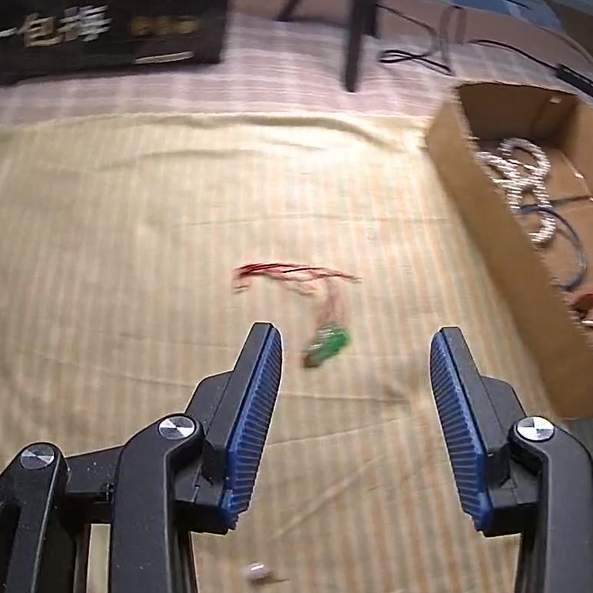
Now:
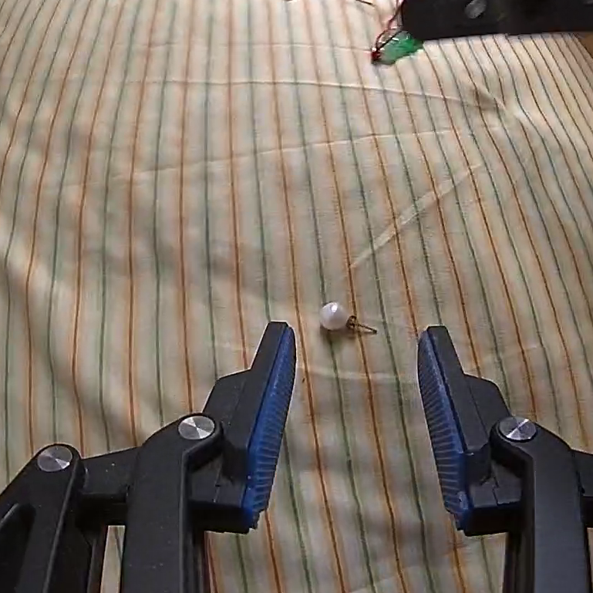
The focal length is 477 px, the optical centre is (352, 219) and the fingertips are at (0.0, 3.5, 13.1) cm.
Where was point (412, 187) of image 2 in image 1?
[320, 483]
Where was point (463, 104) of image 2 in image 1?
[375, 401]
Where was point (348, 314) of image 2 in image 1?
[267, 572]
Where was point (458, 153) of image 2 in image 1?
[363, 450]
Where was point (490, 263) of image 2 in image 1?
[373, 539]
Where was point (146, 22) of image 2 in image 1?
[120, 308]
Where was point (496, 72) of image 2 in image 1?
[411, 362]
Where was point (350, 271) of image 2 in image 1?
[269, 542]
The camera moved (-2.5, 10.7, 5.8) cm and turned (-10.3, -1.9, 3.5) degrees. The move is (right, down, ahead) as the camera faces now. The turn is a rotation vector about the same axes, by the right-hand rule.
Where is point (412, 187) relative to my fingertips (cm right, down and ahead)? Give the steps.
Match in image 1: (320, 483)
Lens distortion: too large to triangulate
Depth by eye ≈ 18.2 cm
Right of the camera = (x - centre x) × depth / focal length = (412 - 352) × 18.2 / 477 = 2.3 cm
Down from the camera = (y - centre y) × depth / focal length = (187 - 219) × 18.2 / 477 = -1.2 cm
From the fingertips = (right, down, depth) - fingertips = (2.3, -1.2, 18.2) - (0.0, 3.5, 13.1) = (2.3, -4.7, 5.1) cm
Would the fingertips close on that exact spot? no
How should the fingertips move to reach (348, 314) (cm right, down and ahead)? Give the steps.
Match in image 1: (267, 572)
Lens distortion: too large to triangulate
Depth by eye ≈ 15.3 cm
Right of the camera = (x - centre x) × depth / focal length = (348 - 352) × 15.3 / 477 = -0.1 cm
Down from the camera = (y - centre y) × depth / focal length = (314 - 219) × 15.3 / 477 = 3.0 cm
From the fingertips = (right, down, depth) - fingertips = (-0.1, 3.0, 15.3) - (0.0, 3.5, 13.1) = (-0.1, -0.5, 2.2) cm
Would the fingertips close on that exact spot? no
